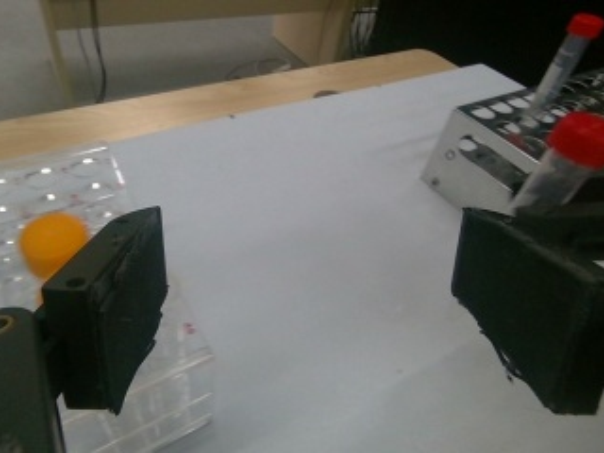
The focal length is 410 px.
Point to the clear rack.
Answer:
(57, 202)

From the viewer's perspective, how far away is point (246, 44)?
7.067ft

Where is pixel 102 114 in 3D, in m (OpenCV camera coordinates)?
(-0.208, -0.117, 0.411)

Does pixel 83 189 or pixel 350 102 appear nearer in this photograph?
pixel 83 189

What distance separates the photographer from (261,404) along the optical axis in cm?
21.8

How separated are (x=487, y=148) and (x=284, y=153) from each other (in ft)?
0.55

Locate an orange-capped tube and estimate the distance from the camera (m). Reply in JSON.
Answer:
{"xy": [55, 244], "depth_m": 0.122}

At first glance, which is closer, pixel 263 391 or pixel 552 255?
pixel 552 255

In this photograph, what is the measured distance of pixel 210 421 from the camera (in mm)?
208

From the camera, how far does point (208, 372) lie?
167 mm

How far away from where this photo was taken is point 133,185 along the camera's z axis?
31.8cm

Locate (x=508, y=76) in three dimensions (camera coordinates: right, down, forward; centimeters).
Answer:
(54.7, -40.0, 113.3)

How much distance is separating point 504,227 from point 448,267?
0.24 meters

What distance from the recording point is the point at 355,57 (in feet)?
6.20

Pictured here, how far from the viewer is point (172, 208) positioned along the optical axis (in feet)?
1.01

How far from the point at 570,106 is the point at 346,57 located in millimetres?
1655

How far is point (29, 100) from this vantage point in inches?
59.28

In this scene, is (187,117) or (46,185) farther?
(187,117)

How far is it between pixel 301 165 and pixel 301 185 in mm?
28
